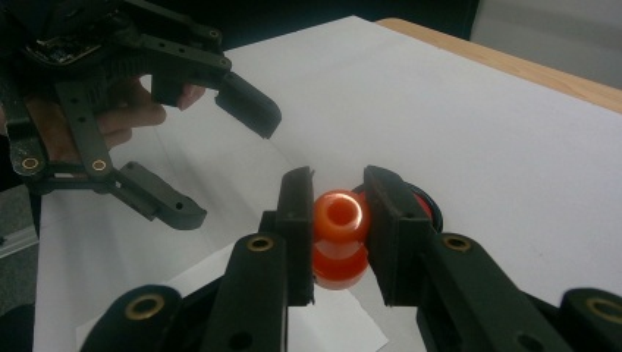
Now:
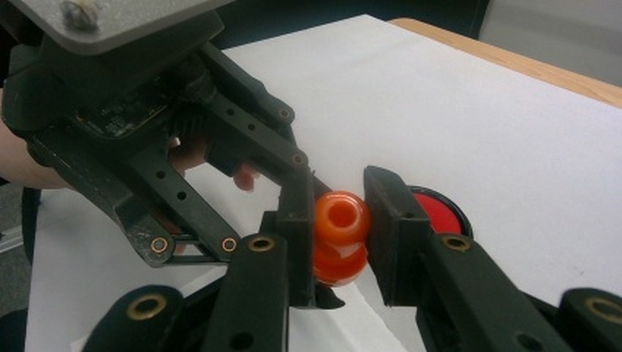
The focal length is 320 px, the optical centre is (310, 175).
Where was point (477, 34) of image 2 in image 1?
[469, 34]
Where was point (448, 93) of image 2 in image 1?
[428, 91]
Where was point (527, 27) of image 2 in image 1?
[518, 22]
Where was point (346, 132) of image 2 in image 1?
[331, 131]
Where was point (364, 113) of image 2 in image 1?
[348, 112]
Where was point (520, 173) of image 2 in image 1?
[491, 165]
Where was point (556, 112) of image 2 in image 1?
[530, 107]
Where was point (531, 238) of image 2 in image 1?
[498, 225]
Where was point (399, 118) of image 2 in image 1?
[381, 116]
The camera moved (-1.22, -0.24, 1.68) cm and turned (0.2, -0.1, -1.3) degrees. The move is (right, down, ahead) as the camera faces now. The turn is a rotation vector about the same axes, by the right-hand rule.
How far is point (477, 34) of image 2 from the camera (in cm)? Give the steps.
Match in image 1: (469, 34)
Lens distortion: small
Without the rotation = (469, 34) rotated by (-0.2, 0.1, 1.3) degrees = (473, 39)
Parallax in y = 39 - 34 = 5 px, too small to triangulate
Depth by eye: about 155.0 cm
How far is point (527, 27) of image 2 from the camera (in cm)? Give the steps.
Match in image 1: (518, 22)
Lens distortion: small
Without the rotation = (518, 22) rotated by (-0.2, 0.1, 1.3) degrees = (522, 28)
Parallax in x = 522 - 527 = -5 px, too small to triangulate
Depth by eye: about 138.7 cm
